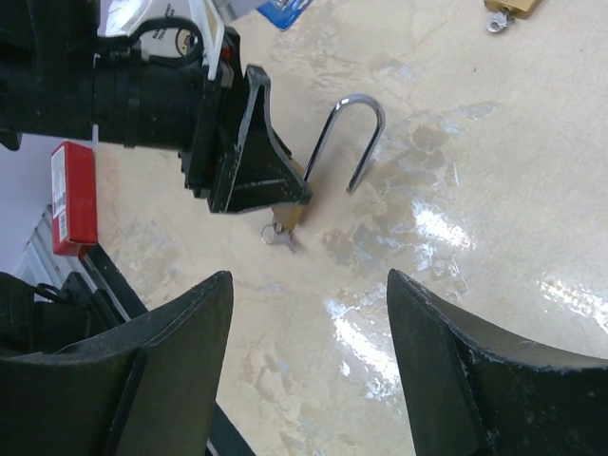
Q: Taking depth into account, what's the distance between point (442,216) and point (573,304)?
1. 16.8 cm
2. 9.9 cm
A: 2
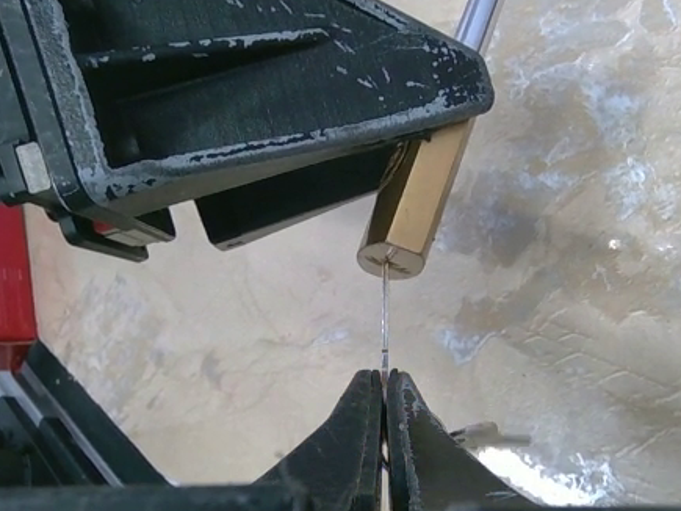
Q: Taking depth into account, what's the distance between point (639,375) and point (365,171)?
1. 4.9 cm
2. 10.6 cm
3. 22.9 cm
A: 2
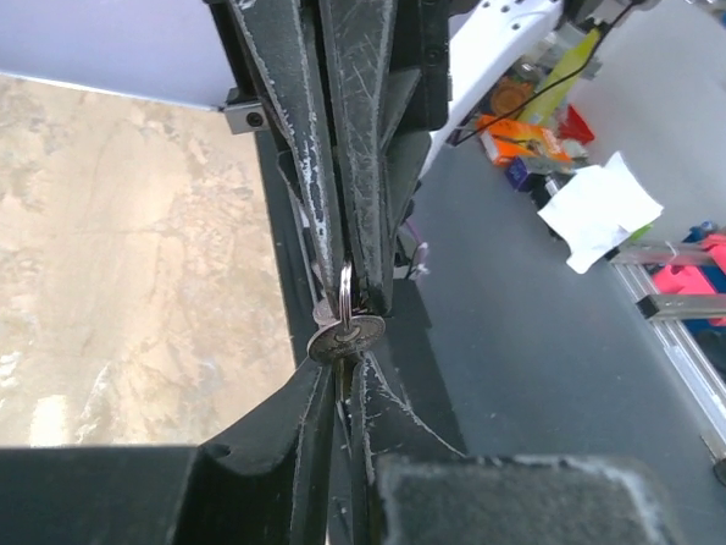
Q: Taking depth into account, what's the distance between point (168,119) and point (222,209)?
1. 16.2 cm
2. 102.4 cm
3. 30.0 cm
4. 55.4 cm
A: 1
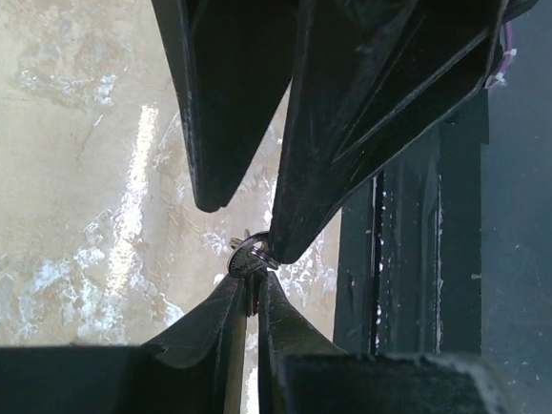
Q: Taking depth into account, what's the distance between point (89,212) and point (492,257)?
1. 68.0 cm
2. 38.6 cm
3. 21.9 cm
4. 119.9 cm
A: 2
